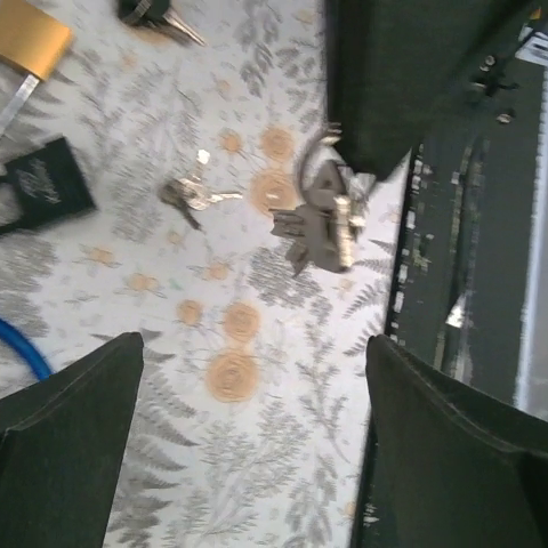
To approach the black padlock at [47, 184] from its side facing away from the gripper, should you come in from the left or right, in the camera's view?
Left
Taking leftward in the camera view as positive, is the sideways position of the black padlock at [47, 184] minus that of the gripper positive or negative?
Positive
